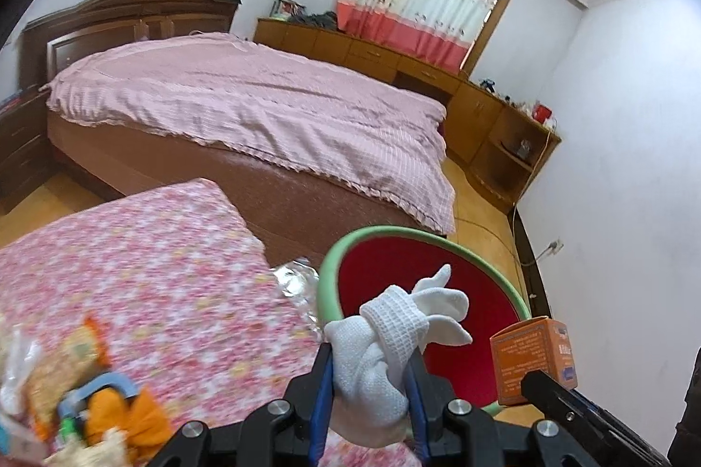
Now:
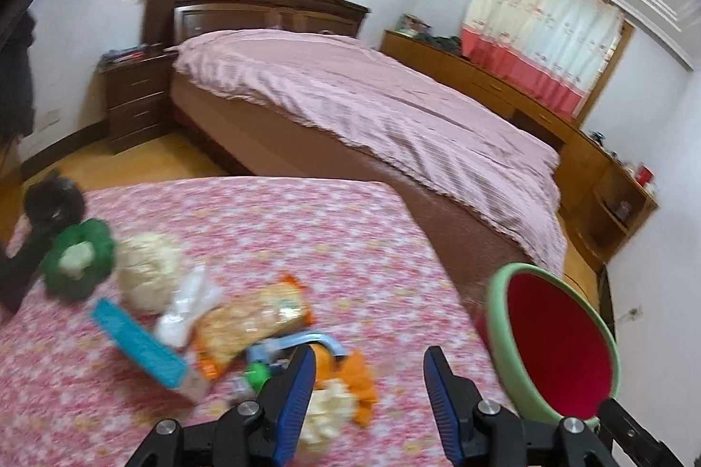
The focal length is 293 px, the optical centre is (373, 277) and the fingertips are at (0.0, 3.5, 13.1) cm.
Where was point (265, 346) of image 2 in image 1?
[69, 400]
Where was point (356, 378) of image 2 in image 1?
[147, 419]
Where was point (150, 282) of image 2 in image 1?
out of view
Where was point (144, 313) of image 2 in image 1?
out of view
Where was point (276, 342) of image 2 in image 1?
[78, 393]
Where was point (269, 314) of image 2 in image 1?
[68, 364]
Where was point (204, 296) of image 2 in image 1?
[24, 359]
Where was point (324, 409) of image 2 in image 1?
[91, 466]
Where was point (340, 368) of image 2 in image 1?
[132, 410]
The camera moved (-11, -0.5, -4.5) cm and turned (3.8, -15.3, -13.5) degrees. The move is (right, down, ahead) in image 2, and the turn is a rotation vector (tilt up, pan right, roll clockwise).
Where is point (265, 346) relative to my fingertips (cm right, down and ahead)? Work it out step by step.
Same point in image 1: (69, 400)
Lens distortion: too large to triangulate
Depth ≈ 19.3 cm
Right of the camera ≈ -7.6 cm
Down from the camera ≈ 4.9 cm
Offset = (right, down, depth) − fingertips = (-7.6, 4.9, 19.3) − (0.0, 3.5, 13.1) = (-7.6, 1.4, 6.2) cm
Would closing now pinch that exact spot? no
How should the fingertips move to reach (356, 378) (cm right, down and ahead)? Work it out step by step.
Same point in image 1: (147, 419)
Lens distortion: too large to triangulate
Depth ≈ 20.1 cm
Right of the camera ≈ -1.2 cm
Down from the camera ≈ 7.2 cm
Offset = (right, down, depth) − fingertips = (-1.2, 7.2, 20.1) − (0.0, 3.5, 13.1) = (-1.2, 3.7, 7.0) cm
Would closing now pinch that exact spot? no
